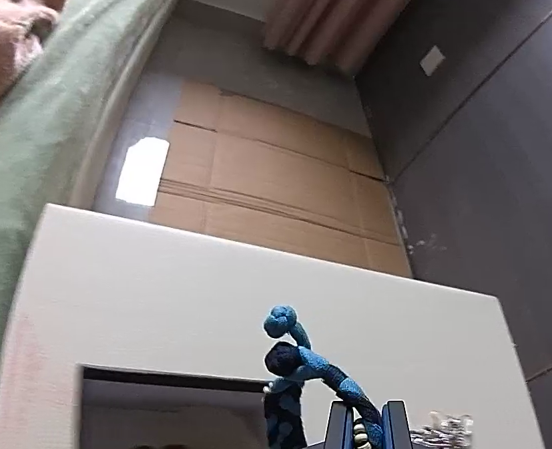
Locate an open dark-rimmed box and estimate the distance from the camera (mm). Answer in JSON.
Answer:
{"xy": [161, 444], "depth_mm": 182}

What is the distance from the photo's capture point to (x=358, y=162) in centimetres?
130.3

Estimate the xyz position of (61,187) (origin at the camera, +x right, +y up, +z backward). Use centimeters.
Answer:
(-20.8, 4.4, -35.9)

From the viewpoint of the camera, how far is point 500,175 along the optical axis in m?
0.84

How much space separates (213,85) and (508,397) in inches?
47.47

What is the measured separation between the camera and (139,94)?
110.2cm

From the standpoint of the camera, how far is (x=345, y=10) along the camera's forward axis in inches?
52.84

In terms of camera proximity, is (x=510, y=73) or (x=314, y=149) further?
(x=314, y=149)

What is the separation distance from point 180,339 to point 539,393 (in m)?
0.70

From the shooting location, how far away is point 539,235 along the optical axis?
0.70m

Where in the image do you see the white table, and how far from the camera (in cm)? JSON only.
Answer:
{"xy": [227, 284], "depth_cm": 28.5}

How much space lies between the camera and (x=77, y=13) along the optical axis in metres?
0.44

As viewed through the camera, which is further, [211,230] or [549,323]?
[211,230]

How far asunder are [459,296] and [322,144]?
0.97 meters

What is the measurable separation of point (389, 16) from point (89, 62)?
1.32 meters

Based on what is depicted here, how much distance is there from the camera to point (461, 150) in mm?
991

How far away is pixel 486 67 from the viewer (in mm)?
966

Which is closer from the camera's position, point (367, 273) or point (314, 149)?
point (367, 273)

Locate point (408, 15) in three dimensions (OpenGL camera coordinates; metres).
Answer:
(0.462, 0.848, -1.414)

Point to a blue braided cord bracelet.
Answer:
[302,371]
